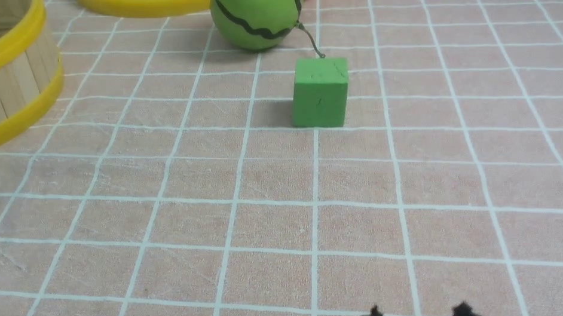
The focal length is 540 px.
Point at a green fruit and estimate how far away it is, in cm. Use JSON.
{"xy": [257, 20], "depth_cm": 43.5}
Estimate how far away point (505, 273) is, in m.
0.274
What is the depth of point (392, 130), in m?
0.373
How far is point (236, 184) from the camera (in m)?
0.347
